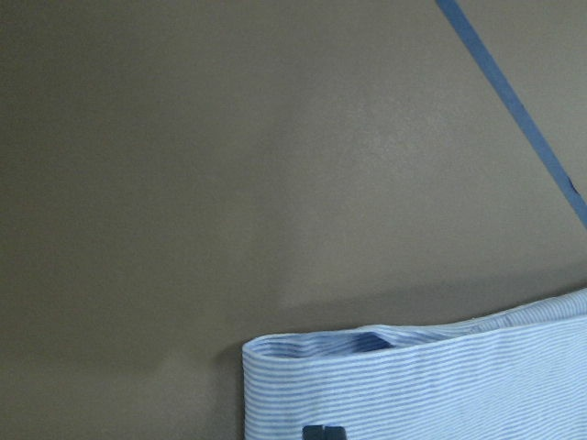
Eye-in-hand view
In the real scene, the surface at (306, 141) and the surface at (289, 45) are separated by 0.038 m, point to point.
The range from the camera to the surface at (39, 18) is 0.133 m.
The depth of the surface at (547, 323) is 0.215 m.
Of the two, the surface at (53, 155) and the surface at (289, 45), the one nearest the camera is the surface at (53, 155).
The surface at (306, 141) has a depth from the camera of 0.176 m.
